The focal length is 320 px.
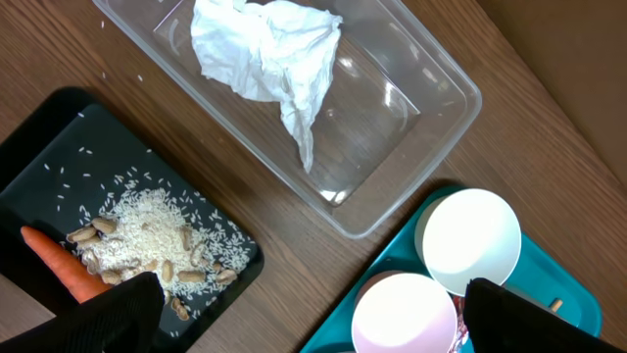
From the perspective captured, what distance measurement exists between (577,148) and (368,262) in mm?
317

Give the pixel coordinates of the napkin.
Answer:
[269,49]

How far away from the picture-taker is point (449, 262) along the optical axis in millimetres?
387

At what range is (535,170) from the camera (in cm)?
41.2

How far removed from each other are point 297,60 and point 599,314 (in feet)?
1.635

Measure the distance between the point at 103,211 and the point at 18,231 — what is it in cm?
9.1

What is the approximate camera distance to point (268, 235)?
37.6 cm

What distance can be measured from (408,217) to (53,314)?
1.368 ft

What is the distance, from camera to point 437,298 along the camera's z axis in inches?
14.22

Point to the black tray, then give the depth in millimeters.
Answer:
(49, 176), 342 millimeters

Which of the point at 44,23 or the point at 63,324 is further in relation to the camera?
the point at 44,23

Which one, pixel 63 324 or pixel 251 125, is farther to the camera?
pixel 251 125

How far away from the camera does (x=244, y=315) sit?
378 mm

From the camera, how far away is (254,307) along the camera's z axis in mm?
379

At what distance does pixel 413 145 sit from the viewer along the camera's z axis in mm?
384

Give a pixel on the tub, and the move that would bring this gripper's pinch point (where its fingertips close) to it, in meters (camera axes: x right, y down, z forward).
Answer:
[402,112], offset (0.108, -0.113, 0.291)

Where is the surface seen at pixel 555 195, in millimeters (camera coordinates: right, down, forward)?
(320, 24, 418)

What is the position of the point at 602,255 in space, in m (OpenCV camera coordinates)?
(0.395, 0.106, 0.431)

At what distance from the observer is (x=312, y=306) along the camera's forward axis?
387mm

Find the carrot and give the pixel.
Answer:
(57, 267)

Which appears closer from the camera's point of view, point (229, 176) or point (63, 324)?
point (63, 324)
